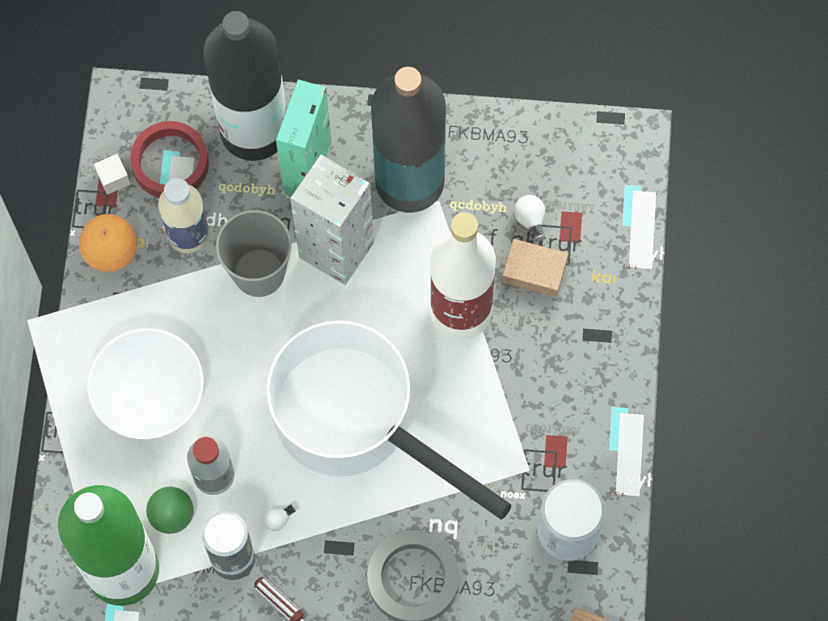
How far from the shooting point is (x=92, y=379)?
2929 millimetres

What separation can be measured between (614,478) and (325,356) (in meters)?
0.385

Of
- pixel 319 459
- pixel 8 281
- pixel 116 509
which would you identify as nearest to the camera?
pixel 116 509

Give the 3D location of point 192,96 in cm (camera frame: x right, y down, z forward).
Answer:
(-28.4, -27.4, 309.5)

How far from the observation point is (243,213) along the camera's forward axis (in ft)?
9.635

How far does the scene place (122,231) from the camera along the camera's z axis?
9.747 feet

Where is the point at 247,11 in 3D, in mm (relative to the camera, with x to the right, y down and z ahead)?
(-286, -514, 4159)

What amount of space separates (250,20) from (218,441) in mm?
497

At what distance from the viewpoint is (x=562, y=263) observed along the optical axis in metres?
2.992

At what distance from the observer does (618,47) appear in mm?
4134

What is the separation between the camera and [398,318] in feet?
9.830

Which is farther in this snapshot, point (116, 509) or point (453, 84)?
point (453, 84)

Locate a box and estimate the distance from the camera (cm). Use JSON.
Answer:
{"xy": [303, 133], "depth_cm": 288.5}

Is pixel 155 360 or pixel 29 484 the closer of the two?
pixel 155 360

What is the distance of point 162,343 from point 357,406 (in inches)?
9.86

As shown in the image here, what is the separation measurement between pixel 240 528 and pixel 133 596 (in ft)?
0.574

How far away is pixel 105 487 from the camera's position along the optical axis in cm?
268.0

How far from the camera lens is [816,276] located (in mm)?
3998
